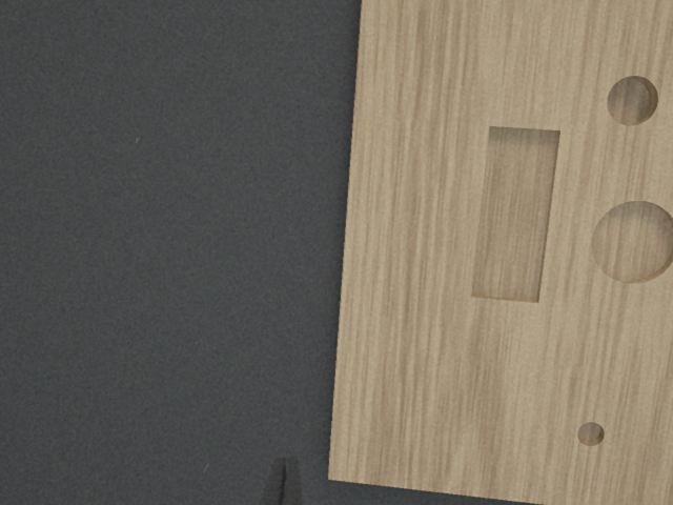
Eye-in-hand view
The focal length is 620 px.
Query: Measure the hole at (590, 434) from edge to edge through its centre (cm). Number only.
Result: 1.0
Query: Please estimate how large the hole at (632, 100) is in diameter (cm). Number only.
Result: 1.8
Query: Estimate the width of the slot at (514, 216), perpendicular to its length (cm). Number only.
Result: 2.6
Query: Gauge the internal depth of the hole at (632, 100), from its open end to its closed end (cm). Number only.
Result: 0.8
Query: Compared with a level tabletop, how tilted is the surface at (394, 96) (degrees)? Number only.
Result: 0
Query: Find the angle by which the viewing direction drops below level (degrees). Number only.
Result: 79
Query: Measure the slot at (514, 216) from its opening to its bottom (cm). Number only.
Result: 0.4
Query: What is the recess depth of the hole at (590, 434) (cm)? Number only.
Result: 0.5
